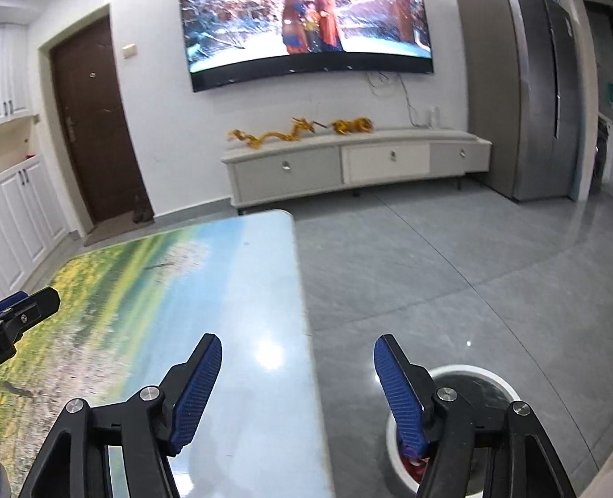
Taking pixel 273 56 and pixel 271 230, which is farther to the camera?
pixel 273 56

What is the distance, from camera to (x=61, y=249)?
1758mm

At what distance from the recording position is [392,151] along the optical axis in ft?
4.943

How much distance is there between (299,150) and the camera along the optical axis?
140.7 cm

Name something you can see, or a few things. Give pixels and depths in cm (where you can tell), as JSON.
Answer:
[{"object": "white-rimmed trash bin", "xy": [471, 371], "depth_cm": 37.9}, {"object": "grey fridge", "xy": [524, 84]}]

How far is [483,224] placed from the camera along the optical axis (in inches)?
51.68

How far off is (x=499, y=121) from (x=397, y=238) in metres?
1.281

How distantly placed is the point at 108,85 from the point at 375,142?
2229 mm

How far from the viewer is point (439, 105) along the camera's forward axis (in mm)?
1667

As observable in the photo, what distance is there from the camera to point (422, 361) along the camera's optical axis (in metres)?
0.690

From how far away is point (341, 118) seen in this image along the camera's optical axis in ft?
5.322

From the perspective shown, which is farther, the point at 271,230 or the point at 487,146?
the point at 487,146

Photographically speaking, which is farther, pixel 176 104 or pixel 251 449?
pixel 176 104

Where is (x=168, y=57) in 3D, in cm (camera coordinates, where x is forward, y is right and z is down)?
(120.1, -80.5, -117.1)

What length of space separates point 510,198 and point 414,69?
1123 mm

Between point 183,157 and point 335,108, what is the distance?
3.283 ft

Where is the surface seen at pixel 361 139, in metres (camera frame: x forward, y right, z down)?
(1.439, 0.308, -0.618)

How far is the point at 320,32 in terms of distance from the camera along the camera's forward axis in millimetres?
1255
